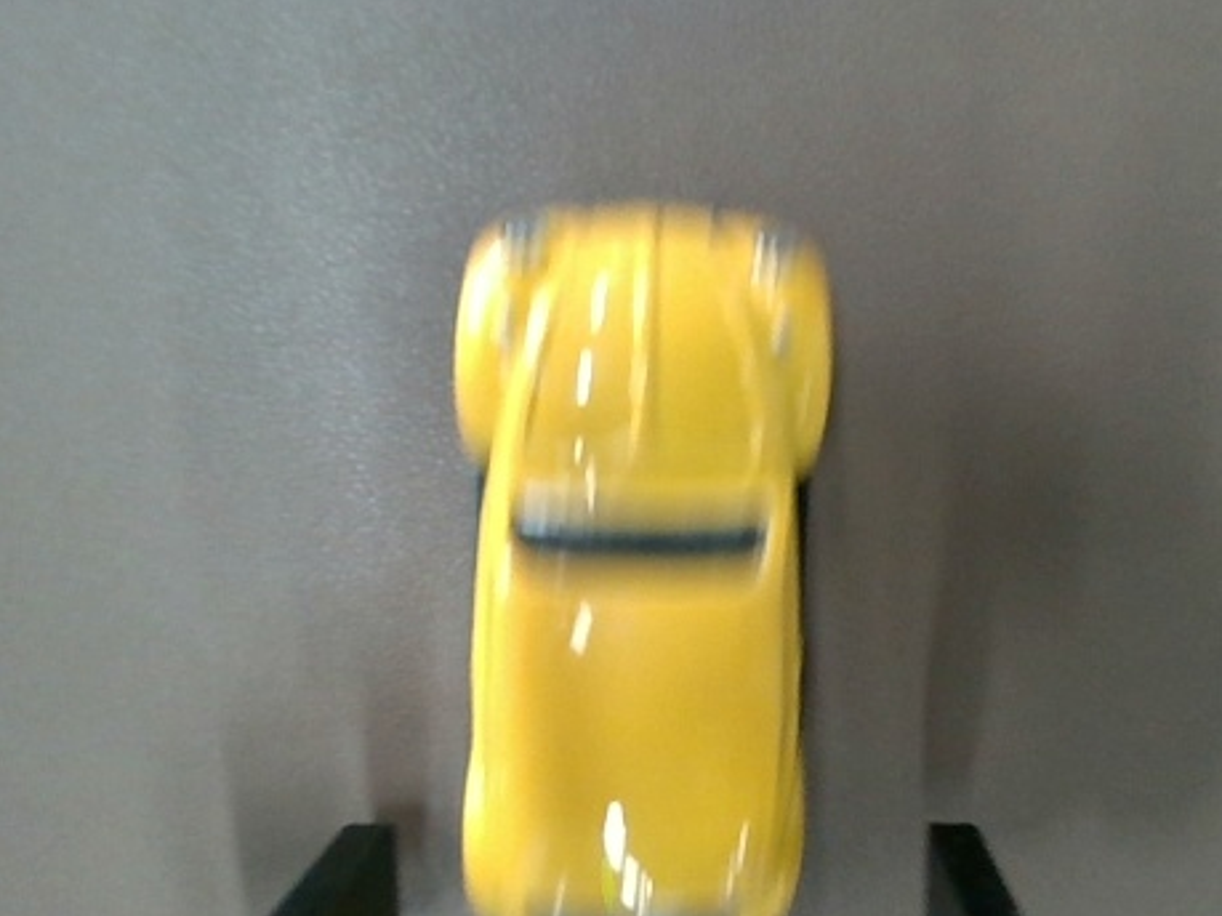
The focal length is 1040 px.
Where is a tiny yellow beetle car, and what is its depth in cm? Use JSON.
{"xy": [645, 344], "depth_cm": 11.8}
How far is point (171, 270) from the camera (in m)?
0.140
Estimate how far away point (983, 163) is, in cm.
14.5
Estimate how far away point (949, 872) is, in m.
0.136
